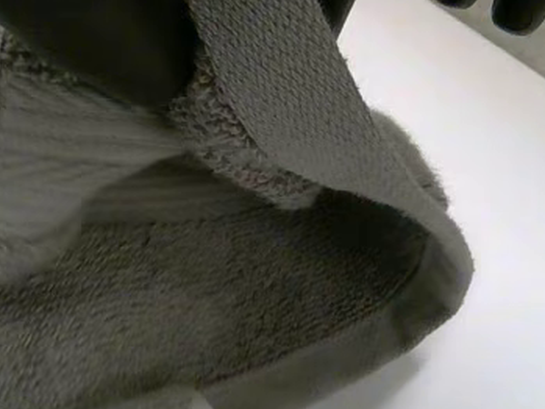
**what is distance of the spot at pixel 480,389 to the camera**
approx. 288 mm

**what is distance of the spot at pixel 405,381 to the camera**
approx. 276 mm

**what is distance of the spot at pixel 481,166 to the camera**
approx. 423 mm

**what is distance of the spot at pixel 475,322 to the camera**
approx. 316 mm

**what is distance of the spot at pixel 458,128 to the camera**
approx. 447 mm

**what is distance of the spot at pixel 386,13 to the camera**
approx. 561 mm

